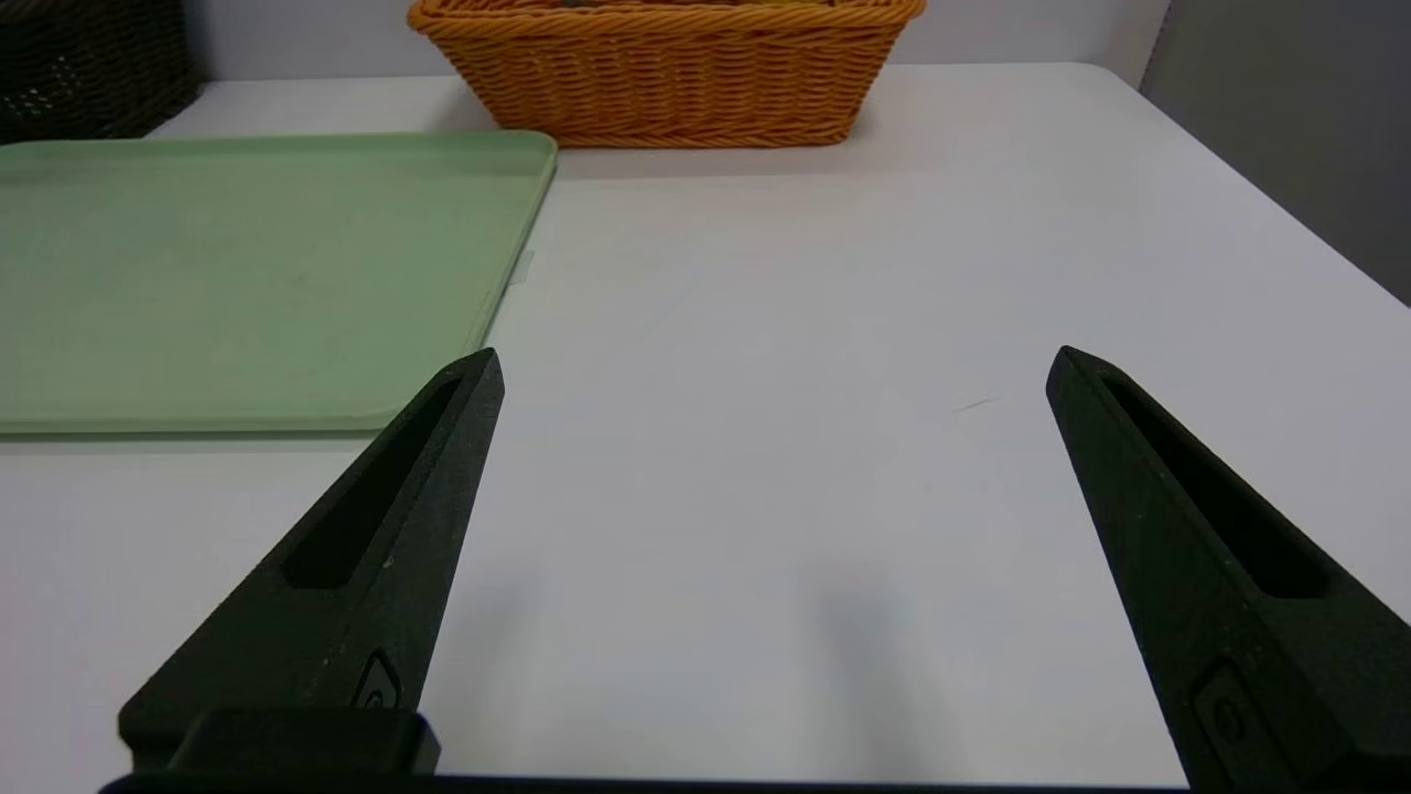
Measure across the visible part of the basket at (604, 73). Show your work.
Actual size ≈ 24.4 cm
Edges: (460, 73), (876, 73)
Size in the image = 876 - 460 = 416 px
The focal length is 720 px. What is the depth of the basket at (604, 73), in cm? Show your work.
Distance = focal length · actual size / size in the image = 720 · 24.4 / 416 = 42.2 cm
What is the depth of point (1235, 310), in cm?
31.2
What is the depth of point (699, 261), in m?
0.354
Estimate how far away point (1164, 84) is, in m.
0.634
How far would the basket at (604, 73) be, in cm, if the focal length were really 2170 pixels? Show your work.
Distance = focal length · actual size / size in the image = 2170 · 24.4 / 416 = 127.3 cm
